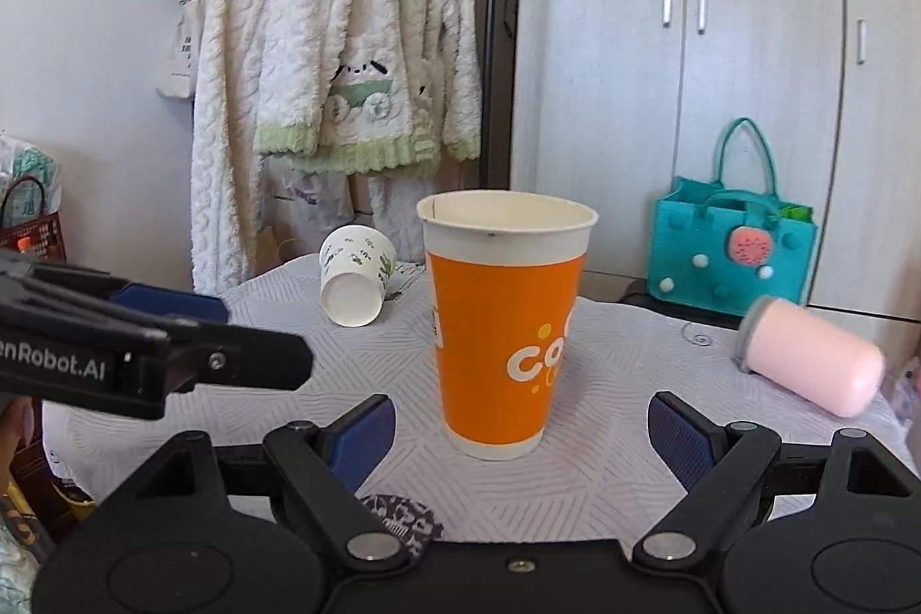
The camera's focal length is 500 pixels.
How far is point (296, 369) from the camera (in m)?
0.137
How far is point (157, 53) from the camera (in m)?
1.067
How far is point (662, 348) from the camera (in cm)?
40.7
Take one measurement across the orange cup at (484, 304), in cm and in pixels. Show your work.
True size ≈ 14.1 cm
Endpoints: (451, 437), (512, 192)
Size in the image = √((512 - 451)² + (437 - 192)²) = 252 px
